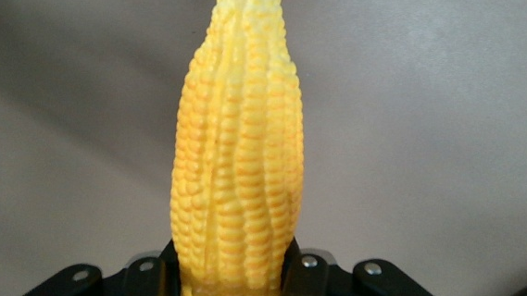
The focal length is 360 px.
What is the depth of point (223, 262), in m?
0.11
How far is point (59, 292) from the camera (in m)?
0.10
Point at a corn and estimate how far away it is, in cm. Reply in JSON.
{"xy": [238, 160], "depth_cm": 10.9}
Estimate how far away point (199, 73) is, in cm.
11.5
